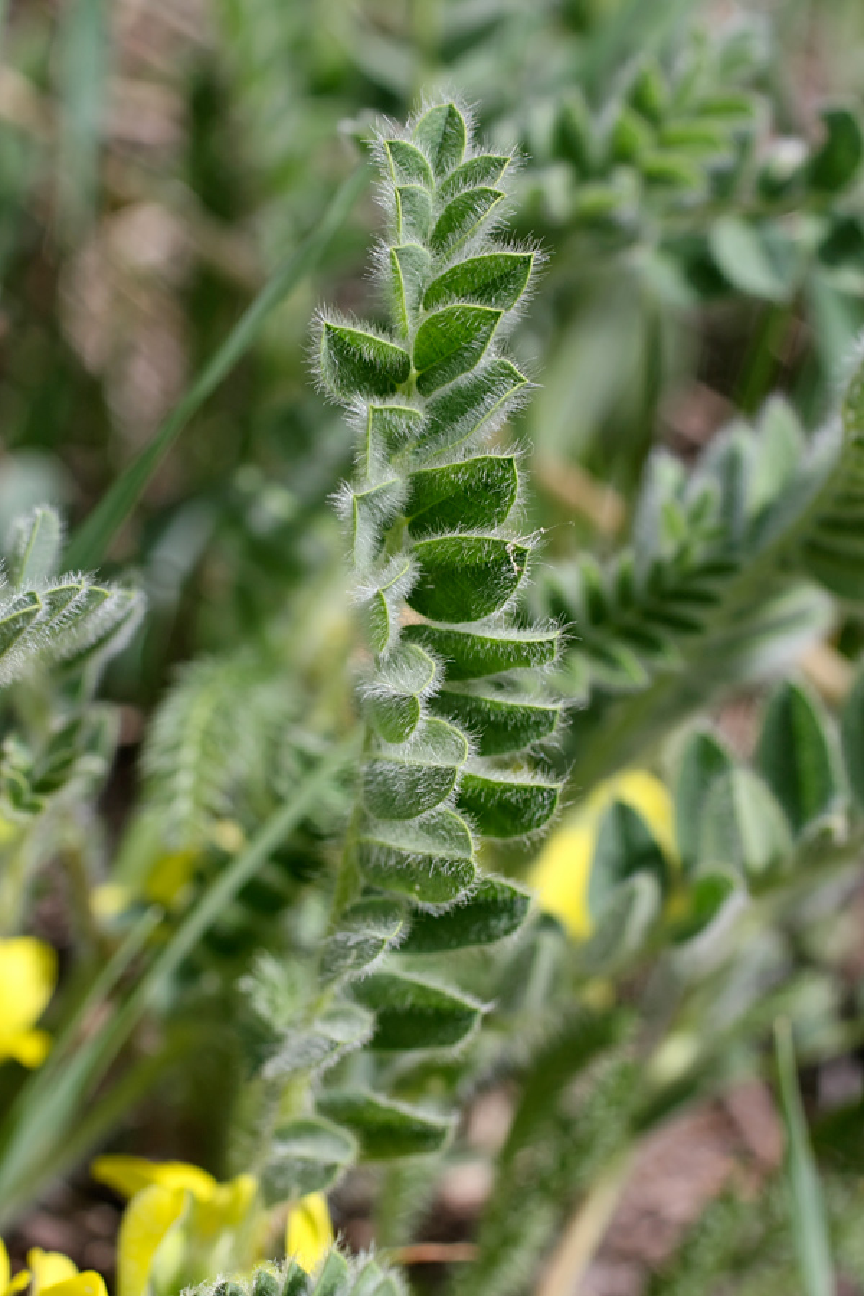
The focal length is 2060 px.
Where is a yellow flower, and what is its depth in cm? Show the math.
Position in the image: (582, 841)
Edge pixels: (542, 907), (654, 778)
Apparent size = √((654 − 542)² + (907 − 778)²) = 171 px
True size ≈ 1.7 cm
Depth = focal length × true size ÷ apparent size = 2060 × 1.7 ÷ 171 = 20.5 cm
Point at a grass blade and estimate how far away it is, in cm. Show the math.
Position in the image: (208, 383)
Edge pixels: (69, 568), (366, 170)
Apparent size = √((366 − 69)² + (568 − 170)²) = 497 px
True size ≈ 4.0 cm
Depth = focal length × true size ÷ apparent size = 2060 × 4.0 ÷ 497 = 16.6 cm
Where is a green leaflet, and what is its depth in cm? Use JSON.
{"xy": [487, 648], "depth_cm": 13.4}
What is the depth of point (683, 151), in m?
0.187
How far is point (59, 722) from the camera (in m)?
0.157
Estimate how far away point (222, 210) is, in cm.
25.9
